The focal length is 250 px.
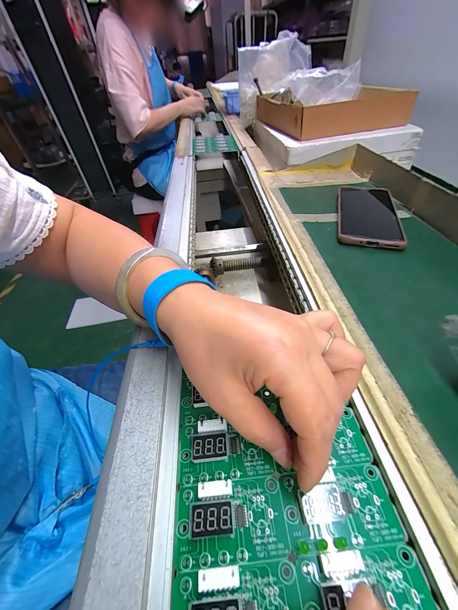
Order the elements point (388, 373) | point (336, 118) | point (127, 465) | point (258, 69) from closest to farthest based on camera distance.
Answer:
point (127, 465)
point (388, 373)
point (336, 118)
point (258, 69)

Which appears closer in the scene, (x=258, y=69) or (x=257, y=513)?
(x=257, y=513)

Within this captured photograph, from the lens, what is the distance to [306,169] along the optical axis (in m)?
0.512

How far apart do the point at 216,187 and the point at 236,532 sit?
105.1cm

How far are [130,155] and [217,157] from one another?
1.591 feet

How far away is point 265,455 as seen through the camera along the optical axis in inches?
6.47

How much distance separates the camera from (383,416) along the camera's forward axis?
0.544 ft

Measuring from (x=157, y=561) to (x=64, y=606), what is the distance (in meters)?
0.206

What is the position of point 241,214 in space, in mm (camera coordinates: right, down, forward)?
(59, -415, 1141)

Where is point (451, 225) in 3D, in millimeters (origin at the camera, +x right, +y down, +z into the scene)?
(277, -99, 310)

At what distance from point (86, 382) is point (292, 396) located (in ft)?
1.195

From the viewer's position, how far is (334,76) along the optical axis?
1.757 feet

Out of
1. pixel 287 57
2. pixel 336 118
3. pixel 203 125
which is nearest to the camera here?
pixel 336 118

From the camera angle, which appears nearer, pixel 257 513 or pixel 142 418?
pixel 257 513

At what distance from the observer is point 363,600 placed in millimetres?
95

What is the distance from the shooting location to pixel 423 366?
7.45 inches

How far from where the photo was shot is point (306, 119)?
53.7 centimetres

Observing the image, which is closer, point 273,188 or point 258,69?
point 273,188

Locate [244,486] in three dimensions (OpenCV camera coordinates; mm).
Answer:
(10, 112, 153)

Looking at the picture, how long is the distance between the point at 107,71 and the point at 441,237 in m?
1.255

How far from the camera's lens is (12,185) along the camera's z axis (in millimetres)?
209

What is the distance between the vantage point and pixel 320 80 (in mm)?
575
